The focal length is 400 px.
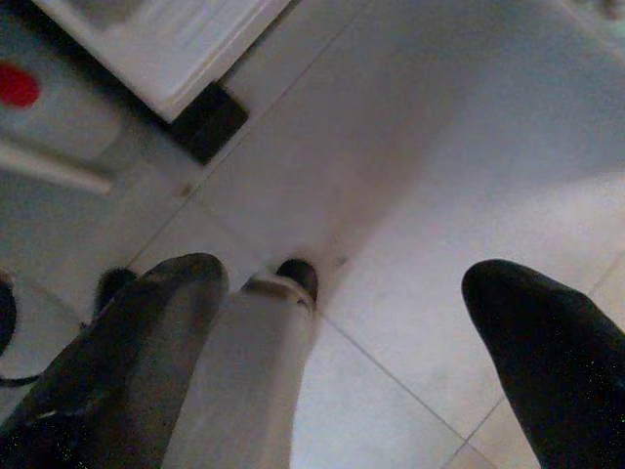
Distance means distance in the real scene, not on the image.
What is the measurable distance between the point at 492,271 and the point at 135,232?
59.2cm

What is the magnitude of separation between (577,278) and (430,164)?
29.1 cm

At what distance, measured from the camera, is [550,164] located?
0.61m

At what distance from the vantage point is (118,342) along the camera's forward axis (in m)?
0.06

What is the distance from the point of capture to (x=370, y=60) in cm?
60.3

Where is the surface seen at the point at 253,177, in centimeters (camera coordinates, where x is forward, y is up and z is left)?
(60.0, 8.1, 8.8)

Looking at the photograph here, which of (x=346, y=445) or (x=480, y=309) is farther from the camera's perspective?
(x=346, y=445)

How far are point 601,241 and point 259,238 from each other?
0.53 meters

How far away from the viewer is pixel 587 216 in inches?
23.97

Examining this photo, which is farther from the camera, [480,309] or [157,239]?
[157,239]

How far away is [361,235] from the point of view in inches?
23.75

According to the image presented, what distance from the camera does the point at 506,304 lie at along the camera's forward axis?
87 mm

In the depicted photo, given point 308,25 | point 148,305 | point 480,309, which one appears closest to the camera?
point 148,305

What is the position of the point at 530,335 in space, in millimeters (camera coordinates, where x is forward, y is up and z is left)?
(78, -21, -43)

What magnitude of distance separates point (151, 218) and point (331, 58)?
36.5cm

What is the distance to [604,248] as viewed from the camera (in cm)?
61.1

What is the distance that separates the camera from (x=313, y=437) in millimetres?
610

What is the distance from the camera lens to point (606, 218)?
60.9 cm

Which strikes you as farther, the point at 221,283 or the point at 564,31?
the point at 564,31

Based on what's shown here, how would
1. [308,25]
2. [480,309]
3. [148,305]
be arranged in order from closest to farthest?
1. [148,305]
2. [480,309]
3. [308,25]

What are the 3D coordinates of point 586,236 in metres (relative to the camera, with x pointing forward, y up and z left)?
(0.609, -0.009, -0.425)

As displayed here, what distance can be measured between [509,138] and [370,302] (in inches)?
12.97

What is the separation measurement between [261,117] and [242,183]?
10.2 centimetres
